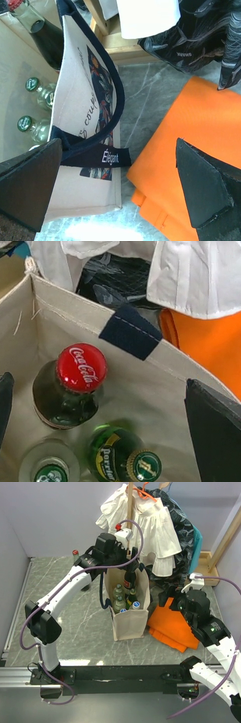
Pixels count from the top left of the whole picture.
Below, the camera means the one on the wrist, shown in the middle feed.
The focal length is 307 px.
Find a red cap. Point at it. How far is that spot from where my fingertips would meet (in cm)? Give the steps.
Where the fingertips would meet: pixel (98, 383), depth ≈ 14.9 cm
Red cap: pixel (80, 368), depth ≈ 16.1 cm
Ahead = object depth - fingertip depth = 16.1 - 14.9 = 1.2 cm
Right of the fingertips ≈ -1.0 cm
Down from the fingertips ≈ -0.7 cm
Total distance = √(ahead² + right² + down²) = √(1.2² + (-1.0)² + (-0.7)²) = 1.7 cm
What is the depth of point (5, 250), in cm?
41.3
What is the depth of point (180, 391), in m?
0.240
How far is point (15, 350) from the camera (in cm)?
26.8
